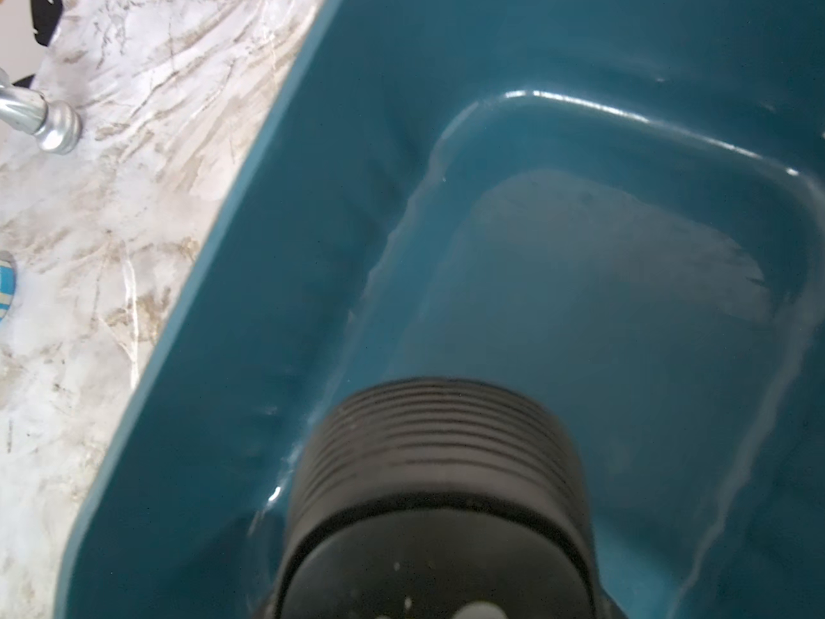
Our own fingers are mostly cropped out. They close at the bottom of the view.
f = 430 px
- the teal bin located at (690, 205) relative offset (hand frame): 7.8 centimetres right / 6.8 centimetres up / 7.7 centimetres forward
